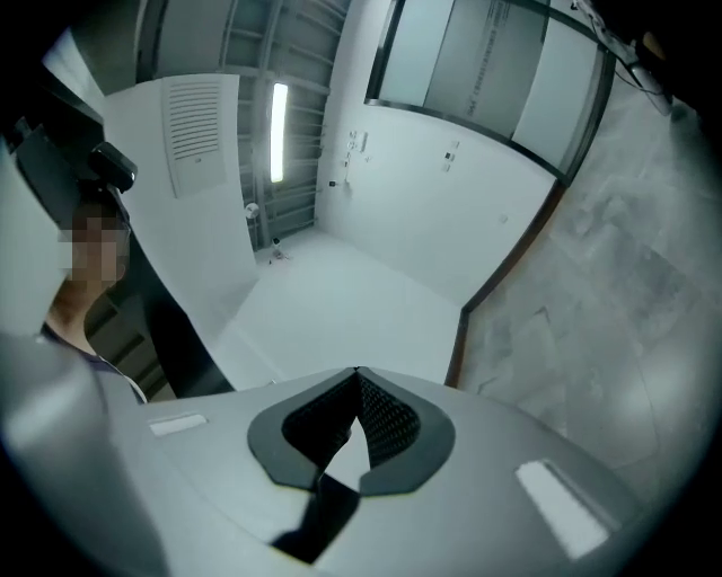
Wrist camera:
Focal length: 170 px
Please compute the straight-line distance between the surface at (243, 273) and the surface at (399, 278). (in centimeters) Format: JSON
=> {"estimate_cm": 219.5}
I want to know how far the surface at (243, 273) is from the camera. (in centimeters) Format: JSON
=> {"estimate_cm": 180.3}
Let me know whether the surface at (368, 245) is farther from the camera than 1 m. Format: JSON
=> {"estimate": true}
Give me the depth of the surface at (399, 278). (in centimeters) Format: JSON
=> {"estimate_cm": 266.2}
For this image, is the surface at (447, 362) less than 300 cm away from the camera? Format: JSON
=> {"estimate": true}
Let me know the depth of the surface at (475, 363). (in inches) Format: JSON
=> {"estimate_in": 60.4}
